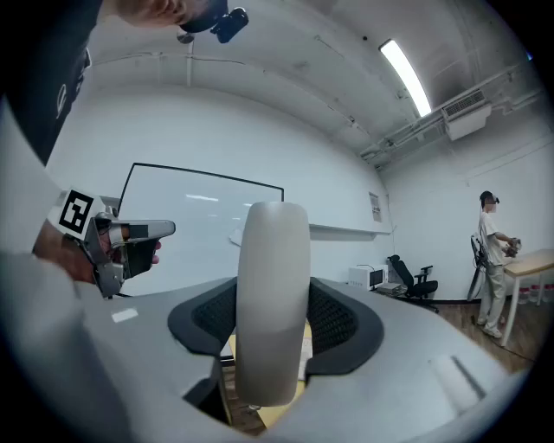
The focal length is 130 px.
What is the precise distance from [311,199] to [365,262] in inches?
61.44

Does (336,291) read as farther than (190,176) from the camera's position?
No

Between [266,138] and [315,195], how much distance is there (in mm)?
889

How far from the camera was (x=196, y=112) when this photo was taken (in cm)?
105.3

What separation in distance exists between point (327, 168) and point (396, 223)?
7.051 ft

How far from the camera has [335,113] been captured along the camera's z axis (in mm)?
1652

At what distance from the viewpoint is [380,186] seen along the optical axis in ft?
8.34

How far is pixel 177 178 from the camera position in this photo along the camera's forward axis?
29.94 inches

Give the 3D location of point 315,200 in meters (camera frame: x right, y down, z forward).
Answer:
(0.444, -0.219, 1.479)

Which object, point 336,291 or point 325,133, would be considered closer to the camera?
point 336,291

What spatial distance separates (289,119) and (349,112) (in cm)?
109.2

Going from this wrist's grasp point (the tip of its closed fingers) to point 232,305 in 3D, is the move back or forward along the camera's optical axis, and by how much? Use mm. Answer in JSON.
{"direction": "back", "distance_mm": 27}

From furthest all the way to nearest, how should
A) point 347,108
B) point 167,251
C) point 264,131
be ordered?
point 347,108, point 264,131, point 167,251

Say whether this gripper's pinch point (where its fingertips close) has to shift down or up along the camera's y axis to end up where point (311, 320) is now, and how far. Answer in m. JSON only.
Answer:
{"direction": "down", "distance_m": 0.021}

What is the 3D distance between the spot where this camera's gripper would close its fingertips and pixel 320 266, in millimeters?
1605

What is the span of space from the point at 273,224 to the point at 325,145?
2.29 m

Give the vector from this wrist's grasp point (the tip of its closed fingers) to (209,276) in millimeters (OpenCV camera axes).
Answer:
(-422, 308, 627)

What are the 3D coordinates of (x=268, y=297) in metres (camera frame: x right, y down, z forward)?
(-0.005, 0.048, 0.074)

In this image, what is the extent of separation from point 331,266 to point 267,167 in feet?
4.71

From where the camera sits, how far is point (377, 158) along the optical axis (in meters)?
2.38

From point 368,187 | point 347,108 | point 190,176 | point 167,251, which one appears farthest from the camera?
point 368,187

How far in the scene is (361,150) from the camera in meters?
2.30

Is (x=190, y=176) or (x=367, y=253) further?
(x=367, y=253)

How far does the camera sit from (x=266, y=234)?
0.280 ft

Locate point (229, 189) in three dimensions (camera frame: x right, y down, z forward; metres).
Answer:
(-0.347, -0.221, 0.915)

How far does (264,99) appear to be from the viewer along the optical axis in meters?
1.52

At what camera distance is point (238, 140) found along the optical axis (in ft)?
3.92
